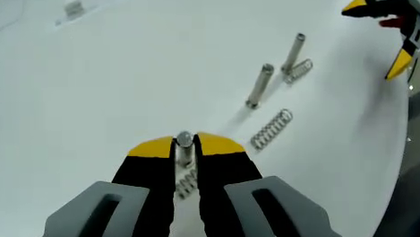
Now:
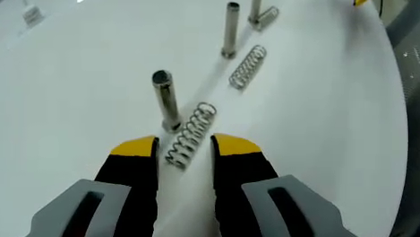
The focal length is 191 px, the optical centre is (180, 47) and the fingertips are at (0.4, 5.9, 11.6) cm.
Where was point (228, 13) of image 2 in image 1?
[262, 74]
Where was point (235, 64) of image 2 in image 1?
[259, 120]
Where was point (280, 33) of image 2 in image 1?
[309, 89]
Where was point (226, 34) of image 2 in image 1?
[255, 88]
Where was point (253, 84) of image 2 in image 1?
[272, 146]
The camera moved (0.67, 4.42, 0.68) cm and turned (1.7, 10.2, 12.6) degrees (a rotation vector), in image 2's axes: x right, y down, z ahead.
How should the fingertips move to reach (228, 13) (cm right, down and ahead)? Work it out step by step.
Same point in image 1: (262, 74)
Lens distortion: small
Without the rotation = (262, 74) rotated by (-1.7, -10.2, -12.6) degrees = (229, 64)
Shift in y = 64 − 13 = 51 px
Pixels from centre = 64 − 47 = 17 px
Depth = (focal length × move down − pixels from centre × move ahead) / shift = (191 × 4.42 − 17 × 0.68) / 51 = (844.22 − 11.56) / 51 = 832.66 / 51 = 16.3 cm
Right of the camera ≈ 4.3 cm
Down from the camera ≈ -3.1 cm
From the fingertips = (right, down, depth) − fingertips = (4.3, -3.1, 16.3) − (0.4, 5.9, 11.6) = (3.9, -9.0, 4.7) cm
Between the fingers? no
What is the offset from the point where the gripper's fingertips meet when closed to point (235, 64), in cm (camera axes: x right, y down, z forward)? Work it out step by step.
Same point in image 1: (259, 120)
Lens distortion: too large to triangulate
Depth ≈ 18.4 cm
Right of the camera ≈ 5.5 cm
Down from the camera ≈ 1.6 cm
From the fingertips = (right, down, depth) − fingertips = (5.5, 1.6, 18.4) − (0.4, 5.9, 11.6) = (5.1, -4.3, 6.8) cm
Between the fingers? no
